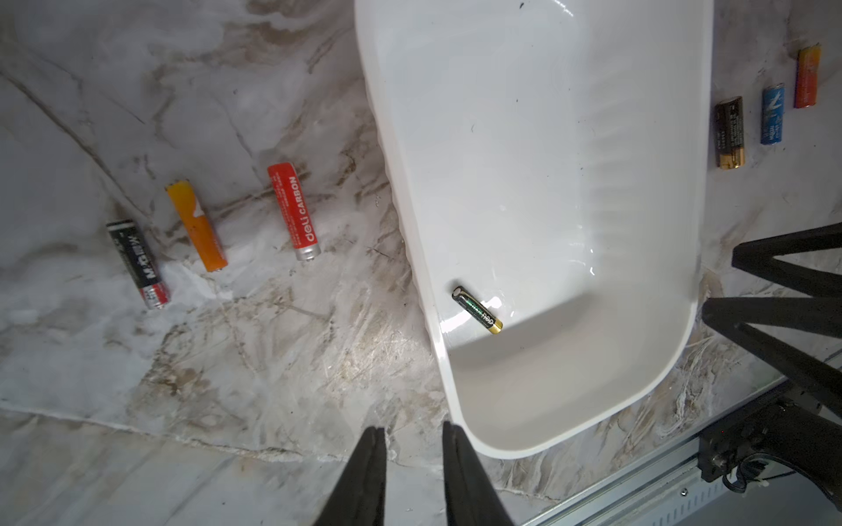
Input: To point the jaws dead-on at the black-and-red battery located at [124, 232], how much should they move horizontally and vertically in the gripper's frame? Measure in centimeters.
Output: left by 14.0; up by 4.1
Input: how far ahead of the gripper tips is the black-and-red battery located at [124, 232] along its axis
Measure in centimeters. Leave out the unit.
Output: 7.3
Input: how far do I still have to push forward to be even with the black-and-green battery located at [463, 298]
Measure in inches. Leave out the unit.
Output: 4.2
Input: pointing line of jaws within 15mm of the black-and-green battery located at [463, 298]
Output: No
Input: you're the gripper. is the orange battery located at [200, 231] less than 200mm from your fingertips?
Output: Yes
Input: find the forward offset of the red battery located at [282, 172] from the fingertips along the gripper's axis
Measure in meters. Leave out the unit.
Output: 0.094
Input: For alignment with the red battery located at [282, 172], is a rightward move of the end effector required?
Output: No
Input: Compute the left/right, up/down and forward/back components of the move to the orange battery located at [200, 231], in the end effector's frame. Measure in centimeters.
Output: left by 11.0; up by 3.8; forward by 8.1
